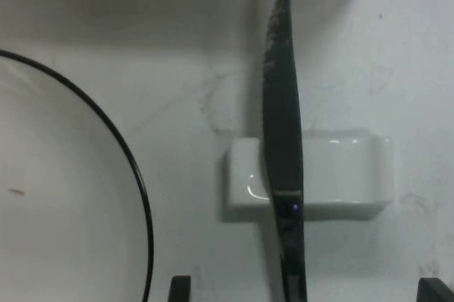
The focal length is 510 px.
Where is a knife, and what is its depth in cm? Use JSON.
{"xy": [284, 201], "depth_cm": 21.6}
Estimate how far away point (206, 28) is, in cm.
24.5
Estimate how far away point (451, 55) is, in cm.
23.9
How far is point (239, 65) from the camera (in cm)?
24.2
